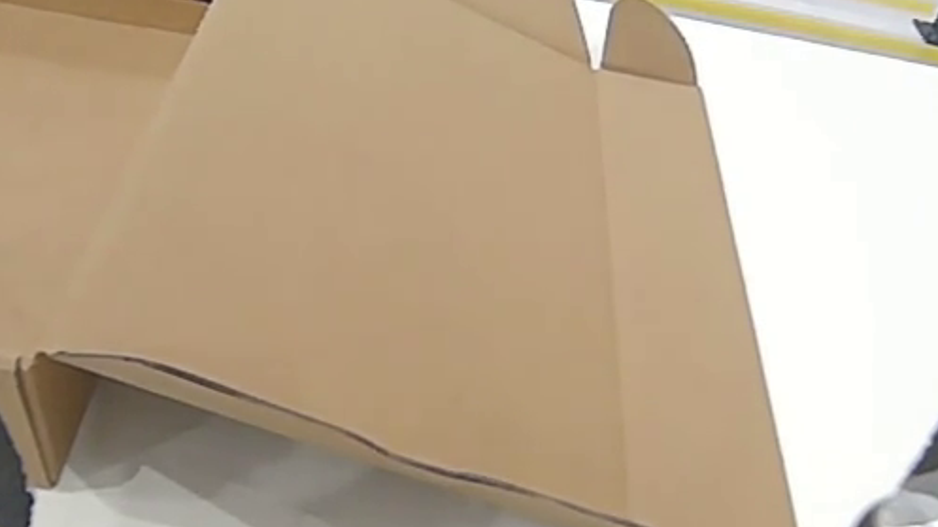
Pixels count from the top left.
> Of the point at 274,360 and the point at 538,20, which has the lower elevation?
point at 538,20
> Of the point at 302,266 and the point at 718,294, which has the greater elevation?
point at 302,266
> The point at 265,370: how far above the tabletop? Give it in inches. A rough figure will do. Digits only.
2
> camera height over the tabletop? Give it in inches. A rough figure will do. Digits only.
11
